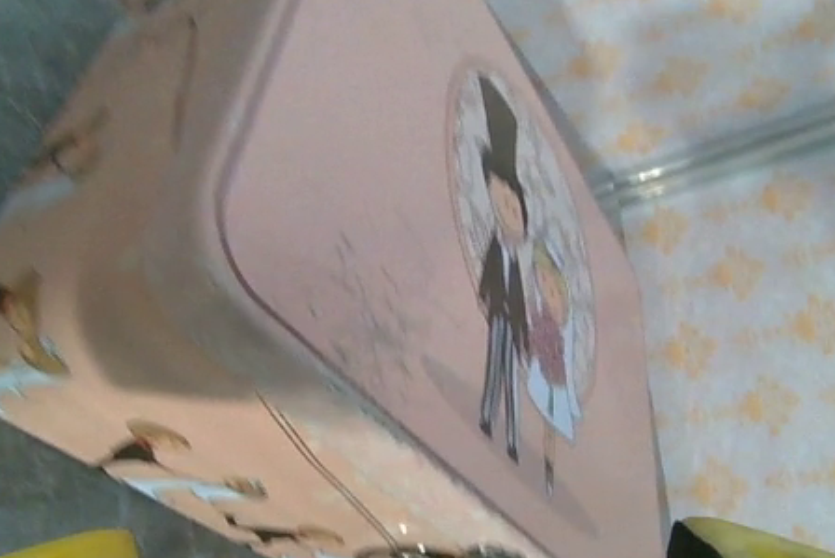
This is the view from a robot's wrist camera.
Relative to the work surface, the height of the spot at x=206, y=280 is 0.085m.
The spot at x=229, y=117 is 0.084m above the work surface.
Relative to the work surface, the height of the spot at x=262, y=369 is 0.080m.
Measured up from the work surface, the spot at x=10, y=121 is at 0.000m.
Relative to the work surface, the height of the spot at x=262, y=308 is 0.085m.
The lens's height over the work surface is 0.161m.
